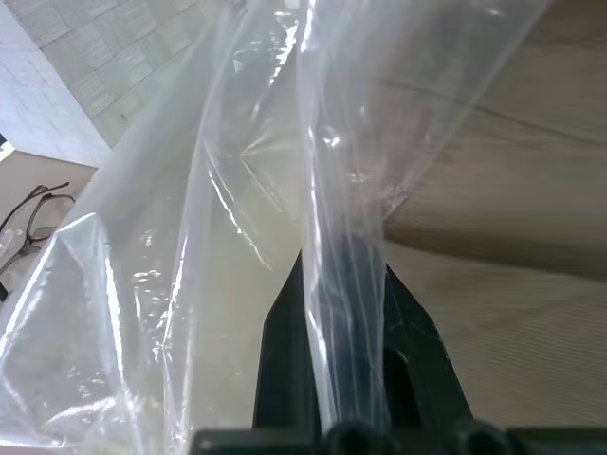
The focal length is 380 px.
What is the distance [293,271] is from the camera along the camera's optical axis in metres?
0.081

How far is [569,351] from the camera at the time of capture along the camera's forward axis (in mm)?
165

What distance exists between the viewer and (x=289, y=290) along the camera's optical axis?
75 millimetres

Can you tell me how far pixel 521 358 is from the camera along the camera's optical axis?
0.166 metres

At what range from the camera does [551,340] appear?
169mm

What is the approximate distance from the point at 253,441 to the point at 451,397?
0.104 feet

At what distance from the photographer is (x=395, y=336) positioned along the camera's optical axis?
67 mm

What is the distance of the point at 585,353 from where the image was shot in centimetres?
16.4

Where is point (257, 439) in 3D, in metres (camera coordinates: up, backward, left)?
(-0.029, -0.051, 0.006)

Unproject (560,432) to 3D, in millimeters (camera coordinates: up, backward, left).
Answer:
(-27, -49, -34)

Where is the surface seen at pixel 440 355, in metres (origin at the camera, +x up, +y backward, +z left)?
(-0.022, -0.065, -0.024)

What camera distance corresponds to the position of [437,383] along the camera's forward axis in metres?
0.061

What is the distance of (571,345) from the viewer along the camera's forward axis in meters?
0.167
